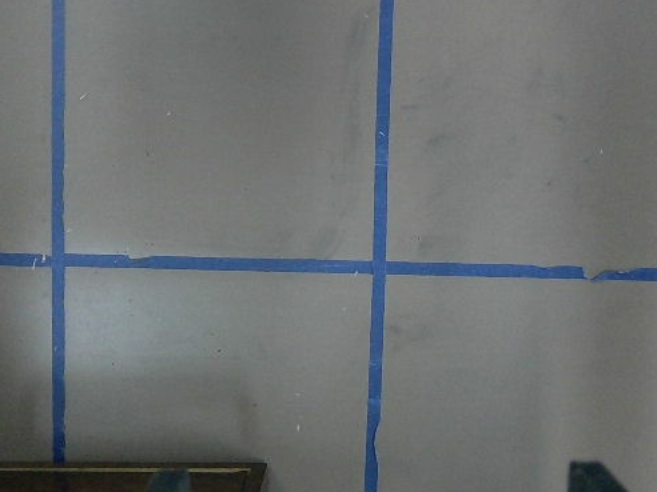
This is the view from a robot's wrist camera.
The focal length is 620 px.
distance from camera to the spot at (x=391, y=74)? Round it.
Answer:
18 inches
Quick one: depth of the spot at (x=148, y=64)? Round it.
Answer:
18 inches
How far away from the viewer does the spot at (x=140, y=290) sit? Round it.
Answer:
19 inches
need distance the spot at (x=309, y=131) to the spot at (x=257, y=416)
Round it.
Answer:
9 inches
